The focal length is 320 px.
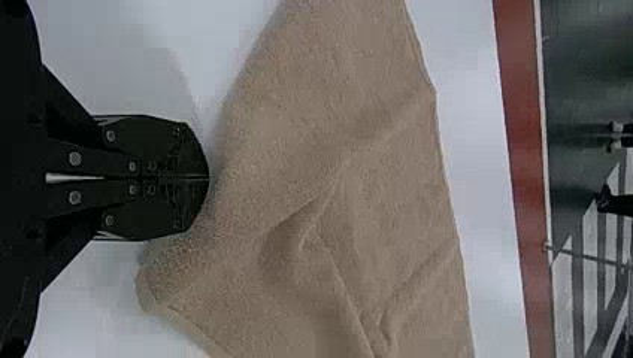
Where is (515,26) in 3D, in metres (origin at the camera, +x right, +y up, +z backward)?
(1.360, 1.037, -2.186)

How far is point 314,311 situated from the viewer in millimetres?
274

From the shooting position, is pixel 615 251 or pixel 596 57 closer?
pixel 596 57

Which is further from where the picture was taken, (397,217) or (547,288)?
(547,288)

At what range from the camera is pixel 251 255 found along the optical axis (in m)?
0.24

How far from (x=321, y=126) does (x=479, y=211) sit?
1.047ft

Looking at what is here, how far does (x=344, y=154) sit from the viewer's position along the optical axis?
0.866 ft

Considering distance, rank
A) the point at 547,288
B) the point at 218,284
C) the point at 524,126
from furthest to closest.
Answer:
1. the point at 547,288
2. the point at 524,126
3. the point at 218,284

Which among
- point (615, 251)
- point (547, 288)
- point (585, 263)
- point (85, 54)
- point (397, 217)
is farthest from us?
point (615, 251)

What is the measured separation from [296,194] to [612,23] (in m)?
4.99

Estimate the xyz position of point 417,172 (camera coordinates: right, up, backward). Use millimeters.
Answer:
(107, 6, -344)

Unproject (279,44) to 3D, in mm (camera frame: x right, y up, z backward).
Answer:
(-27, 98, -236)

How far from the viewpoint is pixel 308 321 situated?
0.912 feet

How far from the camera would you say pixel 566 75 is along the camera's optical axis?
9.464 ft

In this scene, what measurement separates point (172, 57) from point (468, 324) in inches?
19.00

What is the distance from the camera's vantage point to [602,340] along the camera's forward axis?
4.81 m

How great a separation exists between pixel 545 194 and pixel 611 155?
218.9 cm

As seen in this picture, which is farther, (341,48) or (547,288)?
(547,288)

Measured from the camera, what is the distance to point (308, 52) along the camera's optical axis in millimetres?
250

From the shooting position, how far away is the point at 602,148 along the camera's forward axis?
3850mm

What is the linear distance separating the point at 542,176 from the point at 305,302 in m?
3.21

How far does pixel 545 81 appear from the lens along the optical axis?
2.62 m

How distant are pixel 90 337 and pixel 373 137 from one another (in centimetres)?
25.0
